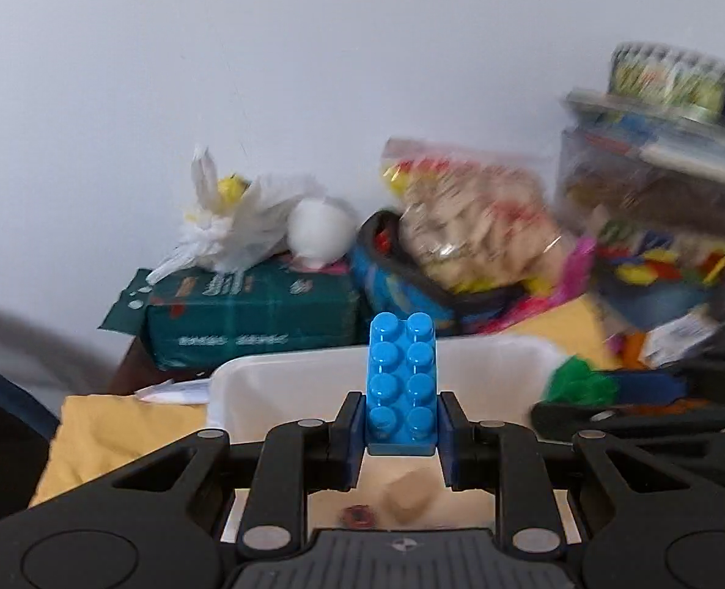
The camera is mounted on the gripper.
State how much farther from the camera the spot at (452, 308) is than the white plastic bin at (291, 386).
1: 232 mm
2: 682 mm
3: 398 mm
1
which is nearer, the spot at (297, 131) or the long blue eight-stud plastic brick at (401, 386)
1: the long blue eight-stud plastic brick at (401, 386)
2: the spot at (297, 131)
1
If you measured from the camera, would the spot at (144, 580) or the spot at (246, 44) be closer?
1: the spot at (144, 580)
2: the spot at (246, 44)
1
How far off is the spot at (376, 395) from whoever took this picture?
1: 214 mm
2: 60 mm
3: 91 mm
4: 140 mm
4
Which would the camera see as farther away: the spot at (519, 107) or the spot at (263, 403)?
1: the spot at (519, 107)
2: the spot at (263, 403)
1
